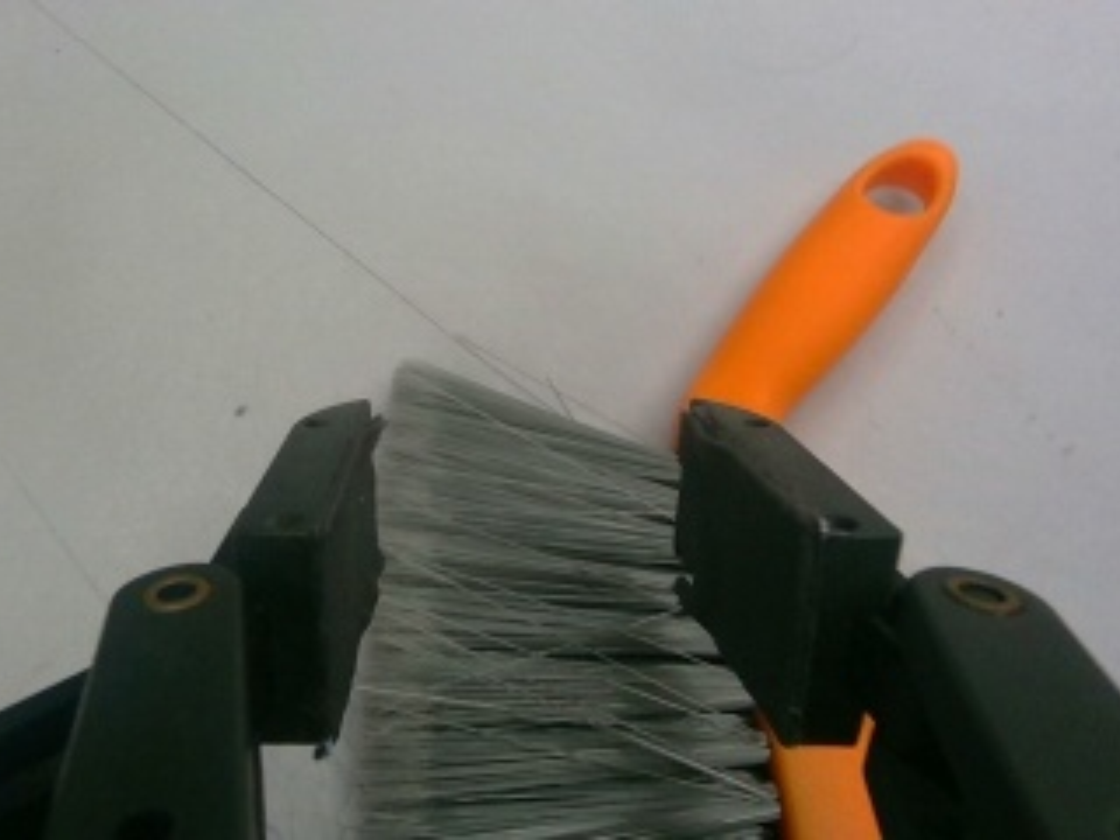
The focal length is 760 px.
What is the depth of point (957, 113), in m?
0.219
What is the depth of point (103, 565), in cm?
15.1
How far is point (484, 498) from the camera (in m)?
0.149
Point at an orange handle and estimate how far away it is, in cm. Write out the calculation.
Position in the image: (831, 285)
Endpoints: (785, 253), (869, 321)
Size in pixels = √((869 - 785)² + (321 - 253)²) = 108 px
Physical size ≈ 2.4 cm
Depth = focal length × physical size / size in pixels = 760 × 2.4 / 108 = 16.9 cm
